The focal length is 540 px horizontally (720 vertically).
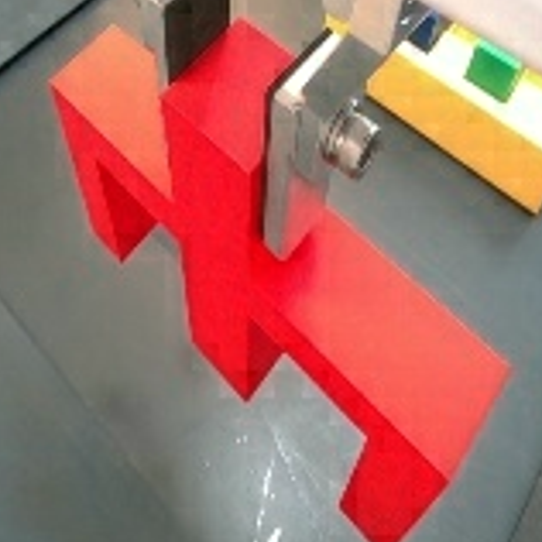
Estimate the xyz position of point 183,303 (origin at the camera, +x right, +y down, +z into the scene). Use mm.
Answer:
(-73, 20, 437)

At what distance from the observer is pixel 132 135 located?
0.17m

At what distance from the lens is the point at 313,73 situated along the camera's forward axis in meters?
0.11

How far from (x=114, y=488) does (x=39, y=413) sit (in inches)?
2.59

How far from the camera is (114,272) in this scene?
1.456 feet

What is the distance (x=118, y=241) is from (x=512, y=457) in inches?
12.63

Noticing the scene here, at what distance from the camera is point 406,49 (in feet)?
1.64

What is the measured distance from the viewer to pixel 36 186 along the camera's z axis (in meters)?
0.47

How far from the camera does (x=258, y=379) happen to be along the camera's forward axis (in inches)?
8.19

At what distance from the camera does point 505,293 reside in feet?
1.52

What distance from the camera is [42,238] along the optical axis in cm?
45.2

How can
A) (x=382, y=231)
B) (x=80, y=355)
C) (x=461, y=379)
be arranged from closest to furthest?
(x=461, y=379), (x=80, y=355), (x=382, y=231)

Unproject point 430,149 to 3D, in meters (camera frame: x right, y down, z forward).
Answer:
(0.149, -0.086, 0.525)

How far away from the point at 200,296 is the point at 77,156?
0.07m

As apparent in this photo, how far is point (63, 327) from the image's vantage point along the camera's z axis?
418 mm

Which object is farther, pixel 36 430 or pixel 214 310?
pixel 36 430

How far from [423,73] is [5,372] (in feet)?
1.29

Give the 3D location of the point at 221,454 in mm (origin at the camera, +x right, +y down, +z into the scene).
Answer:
(-37, 101, 387)

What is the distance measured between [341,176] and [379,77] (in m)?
0.09

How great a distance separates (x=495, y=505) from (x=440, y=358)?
0.961 feet

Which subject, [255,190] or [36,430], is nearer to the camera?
[255,190]

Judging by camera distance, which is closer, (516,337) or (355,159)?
(355,159)

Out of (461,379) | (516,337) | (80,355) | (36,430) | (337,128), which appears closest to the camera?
(337,128)
